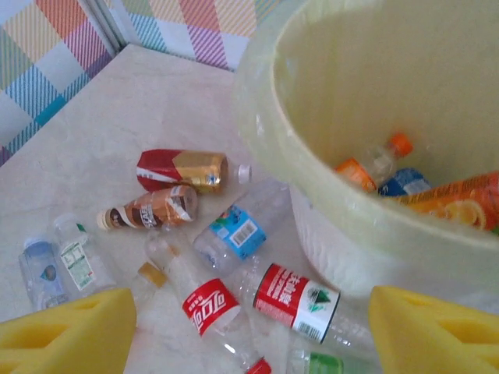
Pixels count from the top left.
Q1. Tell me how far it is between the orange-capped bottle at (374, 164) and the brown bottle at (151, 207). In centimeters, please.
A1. ~32.8cm.

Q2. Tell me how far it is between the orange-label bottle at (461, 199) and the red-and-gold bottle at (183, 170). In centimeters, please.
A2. ~35.7cm.

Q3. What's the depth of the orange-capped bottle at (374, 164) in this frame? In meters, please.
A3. ~0.427m.

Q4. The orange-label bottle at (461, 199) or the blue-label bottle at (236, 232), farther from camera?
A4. The blue-label bottle.

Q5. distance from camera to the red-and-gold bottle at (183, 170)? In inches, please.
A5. ~18.7in.

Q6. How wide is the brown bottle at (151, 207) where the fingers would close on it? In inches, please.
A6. ~2.0in.

